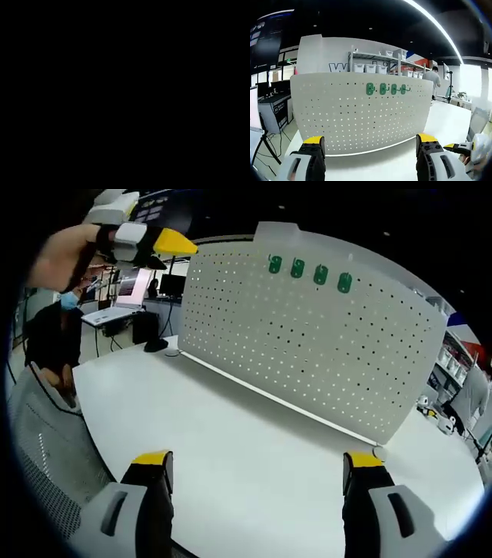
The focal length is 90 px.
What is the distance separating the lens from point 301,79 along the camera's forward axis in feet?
0.73

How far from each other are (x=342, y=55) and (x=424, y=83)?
2.62 meters

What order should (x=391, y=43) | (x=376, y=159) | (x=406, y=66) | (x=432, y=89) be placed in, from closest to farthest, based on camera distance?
(x=376, y=159)
(x=432, y=89)
(x=391, y=43)
(x=406, y=66)

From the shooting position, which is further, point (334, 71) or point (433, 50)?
point (433, 50)

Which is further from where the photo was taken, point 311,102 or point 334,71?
point 334,71

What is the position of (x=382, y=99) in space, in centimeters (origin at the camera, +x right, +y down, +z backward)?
(4.3, 3.5, -33.1)

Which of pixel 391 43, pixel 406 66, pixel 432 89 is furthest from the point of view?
pixel 406 66

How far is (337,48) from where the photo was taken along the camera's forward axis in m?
2.38

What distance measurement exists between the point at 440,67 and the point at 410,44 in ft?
8.94

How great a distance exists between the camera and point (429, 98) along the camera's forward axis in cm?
44.9

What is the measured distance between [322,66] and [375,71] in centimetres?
160.6

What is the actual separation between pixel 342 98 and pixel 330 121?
100mm

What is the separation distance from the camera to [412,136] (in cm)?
44.9

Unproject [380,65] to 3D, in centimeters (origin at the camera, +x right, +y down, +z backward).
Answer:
(34.3, -93.4, -306.1)

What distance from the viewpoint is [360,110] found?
30.8cm

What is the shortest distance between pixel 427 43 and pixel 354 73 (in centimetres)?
366.9

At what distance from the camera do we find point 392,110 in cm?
35.5

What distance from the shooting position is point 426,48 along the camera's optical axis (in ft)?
9.32

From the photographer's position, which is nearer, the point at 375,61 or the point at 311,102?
the point at 311,102

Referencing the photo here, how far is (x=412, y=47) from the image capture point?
2990mm

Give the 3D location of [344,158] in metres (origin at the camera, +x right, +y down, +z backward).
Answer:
(-0.124, 0.310, -0.295)

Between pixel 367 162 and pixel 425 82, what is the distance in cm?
49.6

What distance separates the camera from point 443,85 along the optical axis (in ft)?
11.57
